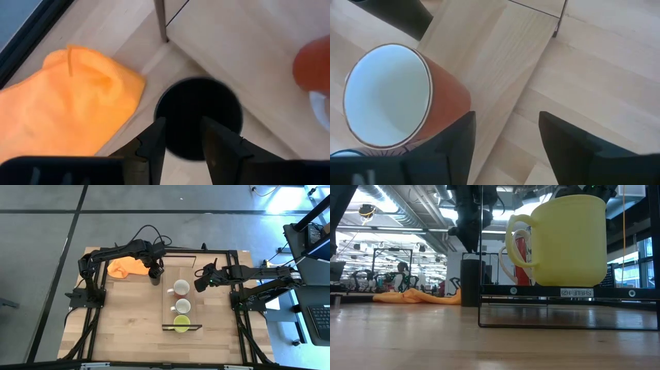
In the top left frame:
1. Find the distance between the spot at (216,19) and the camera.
21.3 centimeters
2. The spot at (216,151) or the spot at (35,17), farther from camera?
the spot at (35,17)
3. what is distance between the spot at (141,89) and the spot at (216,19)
14.0 centimeters
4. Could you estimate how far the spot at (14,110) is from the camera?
25.5 centimeters
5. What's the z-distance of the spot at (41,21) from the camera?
24.2 centimeters
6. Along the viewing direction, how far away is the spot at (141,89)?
24.9 centimeters
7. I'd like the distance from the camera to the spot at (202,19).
21.2 centimeters
